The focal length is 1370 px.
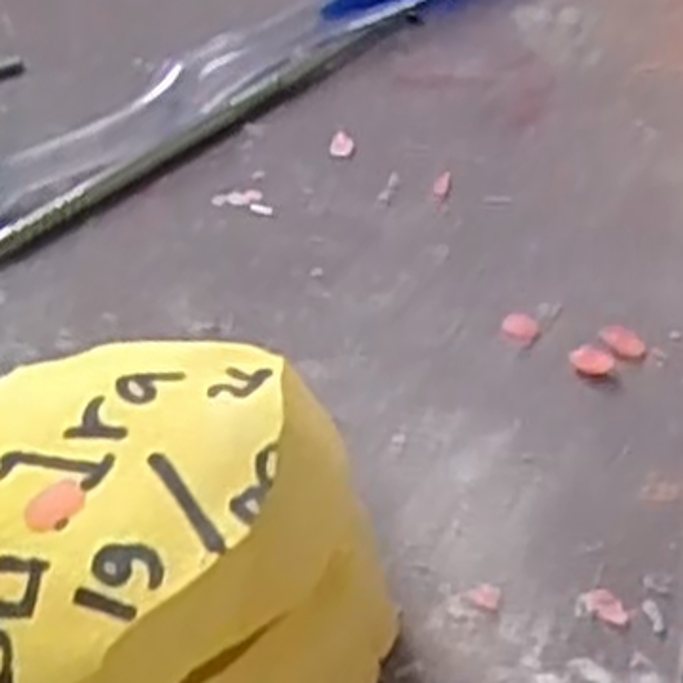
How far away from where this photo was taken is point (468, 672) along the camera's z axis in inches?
7.13

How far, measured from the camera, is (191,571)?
0.150 meters

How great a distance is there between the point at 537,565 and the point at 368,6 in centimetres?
15.1

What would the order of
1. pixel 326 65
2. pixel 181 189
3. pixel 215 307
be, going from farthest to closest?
pixel 326 65 → pixel 181 189 → pixel 215 307

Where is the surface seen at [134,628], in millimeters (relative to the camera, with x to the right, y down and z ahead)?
(-22, 30, 148)

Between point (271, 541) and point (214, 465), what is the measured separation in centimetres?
1.1

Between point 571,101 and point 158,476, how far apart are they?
16.2 cm

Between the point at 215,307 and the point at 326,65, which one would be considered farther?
the point at 326,65

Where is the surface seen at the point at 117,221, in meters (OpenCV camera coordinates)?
(-0.040, -0.022, 0.249)

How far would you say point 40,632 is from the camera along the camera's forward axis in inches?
5.90

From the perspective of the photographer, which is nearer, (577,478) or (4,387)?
(4,387)

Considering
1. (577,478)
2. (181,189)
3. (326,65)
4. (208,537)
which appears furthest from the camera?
(326,65)

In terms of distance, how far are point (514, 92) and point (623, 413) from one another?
0.095 metres

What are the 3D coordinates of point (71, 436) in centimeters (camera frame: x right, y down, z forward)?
(-3.2, 1.1, 16.5)

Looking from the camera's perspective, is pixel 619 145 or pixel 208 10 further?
pixel 208 10

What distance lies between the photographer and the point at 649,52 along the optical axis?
30.2 cm

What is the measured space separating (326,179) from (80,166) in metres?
0.045

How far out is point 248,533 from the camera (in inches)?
6.02

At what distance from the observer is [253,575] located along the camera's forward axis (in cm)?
15.3

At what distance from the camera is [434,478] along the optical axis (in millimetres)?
206

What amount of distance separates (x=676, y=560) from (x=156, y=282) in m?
0.098

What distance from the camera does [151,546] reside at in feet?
0.500

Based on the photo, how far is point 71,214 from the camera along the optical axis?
0.245m
